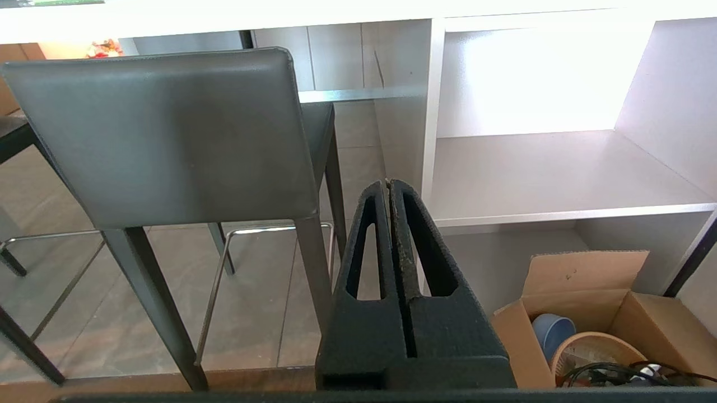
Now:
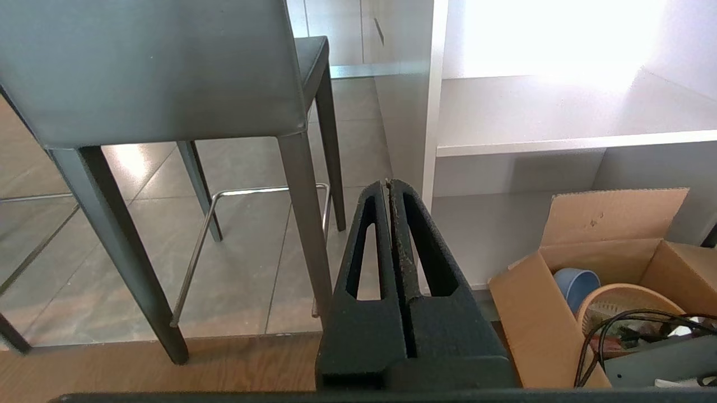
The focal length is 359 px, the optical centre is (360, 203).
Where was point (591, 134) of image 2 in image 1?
[563, 207]
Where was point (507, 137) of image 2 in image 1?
[490, 210]
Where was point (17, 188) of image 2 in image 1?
[39, 217]
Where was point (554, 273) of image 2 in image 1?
[534, 319]
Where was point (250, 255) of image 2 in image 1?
[261, 289]
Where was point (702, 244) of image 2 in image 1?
[665, 294]
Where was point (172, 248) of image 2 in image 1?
[188, 281]
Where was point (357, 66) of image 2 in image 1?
[358, 90]
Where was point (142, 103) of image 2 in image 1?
[181, 197]
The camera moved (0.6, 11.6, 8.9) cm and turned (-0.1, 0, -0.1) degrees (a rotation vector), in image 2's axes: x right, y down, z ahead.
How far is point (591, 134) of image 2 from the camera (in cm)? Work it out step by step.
Same point in image 1: (563, 207)
Lens distortion: small
Without the rotation = (563, 207) rotated by (0.1, 0, 0.1) degrees = (563, 207)
Disparity in y = 207 - 134 = 73 px
Pixels from centre = 207 - 203 = 4 px
Depth = (focal length * move down - pixels from centre * move ahead) / disparity = (359 * 11.6 - 4 * 8.9) / 73 = (4164.4 - 35.6) / 73 = 4128.8 / 73 = 56.6 cm
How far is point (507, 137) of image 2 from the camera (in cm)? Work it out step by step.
Same point in image 1: (490, 210)
Lens distortion: small
Without the rotation = (490, 210) rotated by (0.1, 0, 0.1) degrees = (490, 210)
Disparity in y = 210 - 137 = 73 px
Pixels from centre = 210 - 203 = 7 px
Depth = (focal length * move down - pixels from centre * move ahead) / disparity = (359 * 11.6 - 7 * 8.9) / 73 = (4164.4 - 62.3) / 73 = 4102.1 / 73 = 56.2 cm
